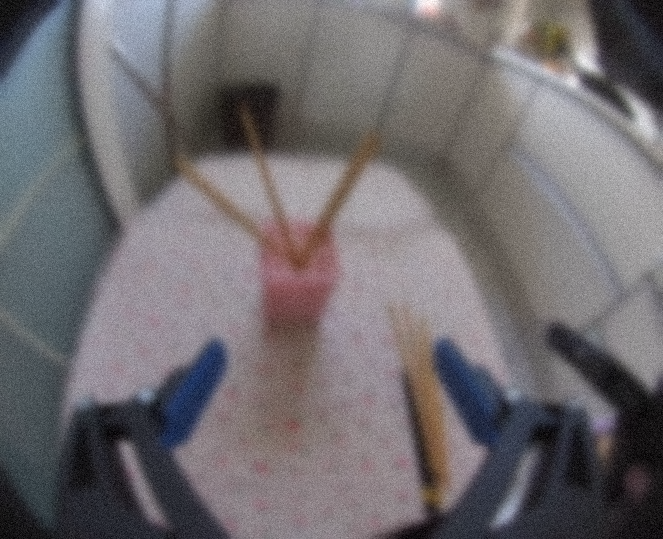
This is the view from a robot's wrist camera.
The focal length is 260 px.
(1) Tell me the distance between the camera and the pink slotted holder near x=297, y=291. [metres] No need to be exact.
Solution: About 0.24 metres.
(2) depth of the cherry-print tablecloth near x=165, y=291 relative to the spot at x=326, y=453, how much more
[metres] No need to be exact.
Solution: About 0.07 metres.
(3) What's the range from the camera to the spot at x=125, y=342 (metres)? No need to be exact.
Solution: About 0.23 metres.
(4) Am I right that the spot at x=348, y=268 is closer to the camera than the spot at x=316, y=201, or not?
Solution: Yes.
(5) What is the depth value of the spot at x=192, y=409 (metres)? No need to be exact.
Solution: About 0.07 metres.
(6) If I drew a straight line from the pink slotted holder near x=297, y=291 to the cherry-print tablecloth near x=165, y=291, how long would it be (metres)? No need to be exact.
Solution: About 0.19 metres.
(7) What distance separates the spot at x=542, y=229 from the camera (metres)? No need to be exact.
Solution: About 0.61 metres.
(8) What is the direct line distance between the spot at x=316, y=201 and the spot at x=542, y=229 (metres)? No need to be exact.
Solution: About 0.74 metres.
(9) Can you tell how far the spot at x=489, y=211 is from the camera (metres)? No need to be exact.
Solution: About 0.89 metres.
